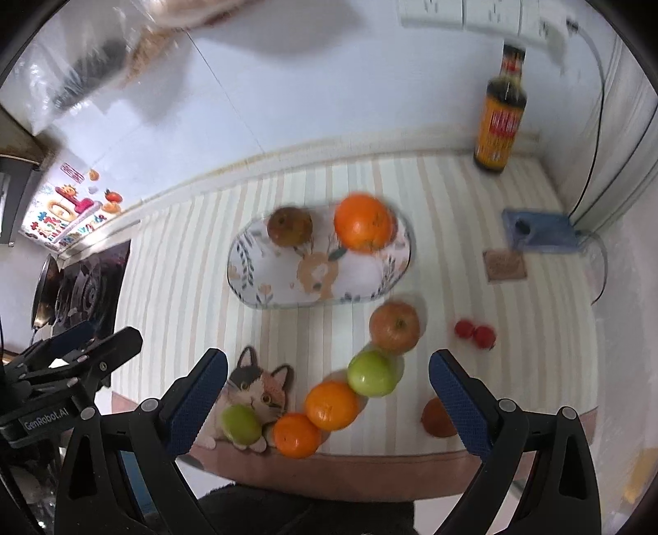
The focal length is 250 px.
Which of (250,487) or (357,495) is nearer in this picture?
(357,495)

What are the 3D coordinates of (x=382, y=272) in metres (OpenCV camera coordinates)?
(0.075, -0.011, 0.340)

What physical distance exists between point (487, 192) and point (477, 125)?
0.422ft

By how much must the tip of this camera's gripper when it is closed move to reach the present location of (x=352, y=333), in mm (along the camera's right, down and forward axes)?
(32, 35, 203)

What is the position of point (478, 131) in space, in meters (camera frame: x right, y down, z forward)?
(0.250, -0.245, 0.312)

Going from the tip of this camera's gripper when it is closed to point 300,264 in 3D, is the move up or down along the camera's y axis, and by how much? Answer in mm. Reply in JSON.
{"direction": "up", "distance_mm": 59}

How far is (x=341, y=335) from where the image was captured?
13.21 inches

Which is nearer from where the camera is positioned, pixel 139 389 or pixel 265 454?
pixel 265 454

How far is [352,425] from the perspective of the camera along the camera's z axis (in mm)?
291

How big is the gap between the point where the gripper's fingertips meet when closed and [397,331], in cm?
15.4

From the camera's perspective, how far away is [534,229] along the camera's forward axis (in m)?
0.301

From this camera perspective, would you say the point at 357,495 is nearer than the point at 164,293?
Yes

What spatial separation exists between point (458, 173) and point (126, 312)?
29.75 inches

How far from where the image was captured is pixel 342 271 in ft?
1.169

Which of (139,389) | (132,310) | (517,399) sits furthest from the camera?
(132,310)

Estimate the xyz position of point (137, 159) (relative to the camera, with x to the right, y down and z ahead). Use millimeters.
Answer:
(-396, -251, 378)

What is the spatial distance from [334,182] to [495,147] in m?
0.286

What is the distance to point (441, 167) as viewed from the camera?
0.384m

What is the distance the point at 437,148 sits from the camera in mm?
387

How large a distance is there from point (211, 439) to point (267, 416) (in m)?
0.120

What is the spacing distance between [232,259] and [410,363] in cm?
30.5

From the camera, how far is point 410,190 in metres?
0.383

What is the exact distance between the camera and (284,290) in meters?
0.367

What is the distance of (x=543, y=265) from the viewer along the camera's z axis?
0.288 meters

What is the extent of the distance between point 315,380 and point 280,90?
16.60 inches

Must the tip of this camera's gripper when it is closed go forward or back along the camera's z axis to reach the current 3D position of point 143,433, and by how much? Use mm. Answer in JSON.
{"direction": "back", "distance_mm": 79}

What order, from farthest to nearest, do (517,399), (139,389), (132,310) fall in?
(132,310), (139,389), (517,399)
